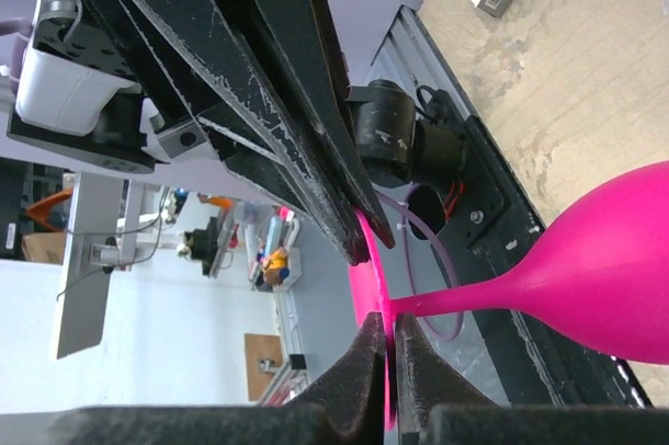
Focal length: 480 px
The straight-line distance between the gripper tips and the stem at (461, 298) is 1.0 inches.
